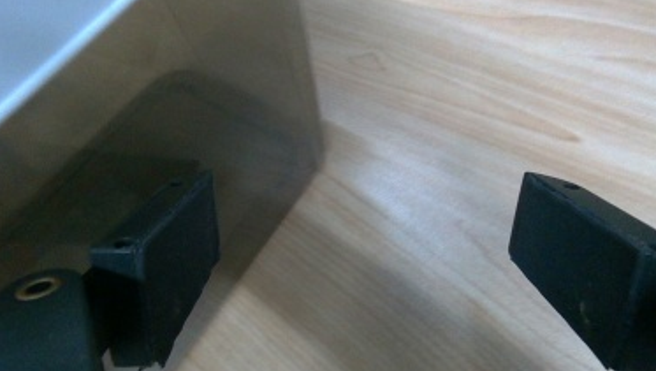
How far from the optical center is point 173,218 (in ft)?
0.240

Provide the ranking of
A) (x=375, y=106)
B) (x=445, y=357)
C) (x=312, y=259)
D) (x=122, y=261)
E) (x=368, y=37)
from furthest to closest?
(x=368, y=37) → (x=375, y=106) → (x=312, y=259) → (x=445, y=357) → (x=122, y=261)

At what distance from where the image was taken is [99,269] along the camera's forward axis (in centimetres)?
6.2

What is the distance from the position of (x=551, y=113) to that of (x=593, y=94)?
21 mm

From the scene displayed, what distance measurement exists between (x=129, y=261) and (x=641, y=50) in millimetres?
218

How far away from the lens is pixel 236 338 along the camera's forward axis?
0.147 metres

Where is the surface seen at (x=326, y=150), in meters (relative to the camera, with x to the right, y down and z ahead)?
(-0.001, -0.016, 0.178)

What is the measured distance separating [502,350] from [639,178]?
0.086 m

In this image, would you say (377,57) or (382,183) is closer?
(382,183)

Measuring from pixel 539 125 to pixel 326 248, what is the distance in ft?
0.345

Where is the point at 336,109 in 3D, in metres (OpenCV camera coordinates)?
(0.004, -0.037, 0.187)

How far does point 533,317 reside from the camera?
132 mm

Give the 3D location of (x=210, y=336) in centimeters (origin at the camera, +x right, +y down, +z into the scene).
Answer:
(-4.6, 5.9, 14.9)

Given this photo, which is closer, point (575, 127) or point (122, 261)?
point (122, 261)

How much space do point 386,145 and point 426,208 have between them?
0.116ft

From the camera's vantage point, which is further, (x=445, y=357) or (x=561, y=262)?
(x=445, y=357)

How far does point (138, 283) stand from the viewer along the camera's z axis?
63 mm

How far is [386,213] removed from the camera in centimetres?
15.9

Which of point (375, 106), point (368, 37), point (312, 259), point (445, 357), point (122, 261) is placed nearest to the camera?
point (122, 261)

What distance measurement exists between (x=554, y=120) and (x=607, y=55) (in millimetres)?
45

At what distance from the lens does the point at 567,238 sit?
0.254 feet

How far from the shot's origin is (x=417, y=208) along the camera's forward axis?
0.157m

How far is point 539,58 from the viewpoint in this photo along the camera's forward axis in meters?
0.179
